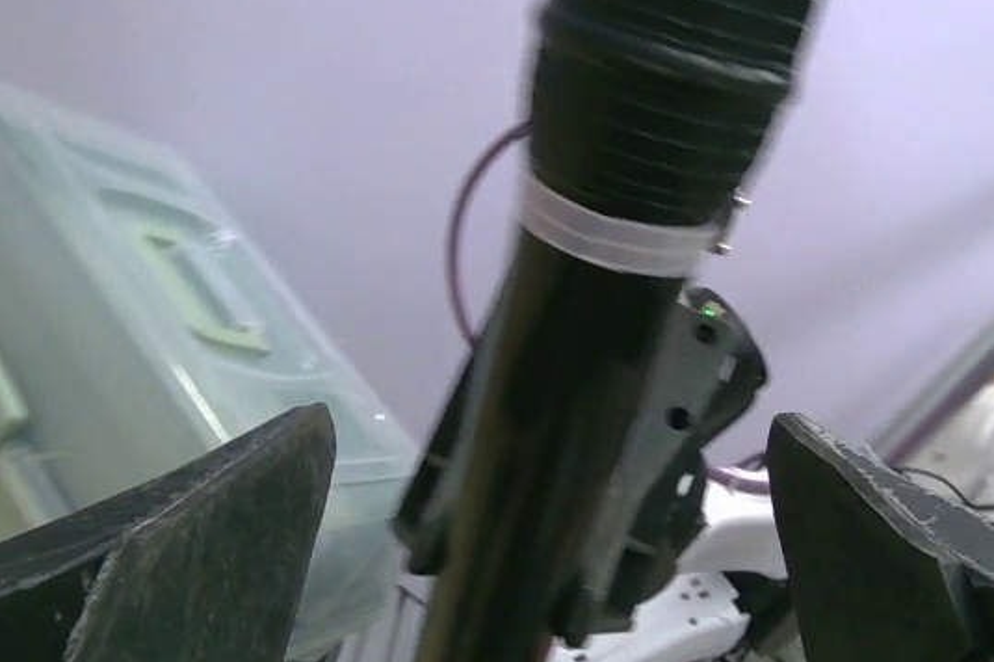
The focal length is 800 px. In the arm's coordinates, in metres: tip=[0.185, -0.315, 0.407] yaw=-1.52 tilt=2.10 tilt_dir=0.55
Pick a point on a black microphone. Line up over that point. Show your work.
Black microphone: pixel (673, 21)
Going straight down, the gripper lands at: (548, 426)
Error right in the picture ~ -0.028 m (measured parallel to the ground, though from here the point appears right of the landing spot)
Error up in the picture ~ -0.028 m (measured parallel to the ground, though from here the point appears above the landing spot)
Picture right, in the arm's axes = (cos(yaw), sin(yaw)) = (cos(-1.52), sin(-1.52)) = (0.051, -0.999)
Picture up, in the arm's axes = (-sin(yaw), cos(yaw)) = (0.999, 0.051)
Move = error right * picture right + error up * picture up = -0.028 * (0.051, -0.999) + (-0.028) * (0.999, 0.051) = (-0.029, 0.027) m
Goal = tip + move = (0.185, -0.315) + (-0.029, 0.027) = (0.156, -0.288) m
Length of the move = sqrt((-0.029)**2 + 0.027**2) = 0.040 m
Already lined up (within 0.02 m)? 0.040 >= 0.02, so no
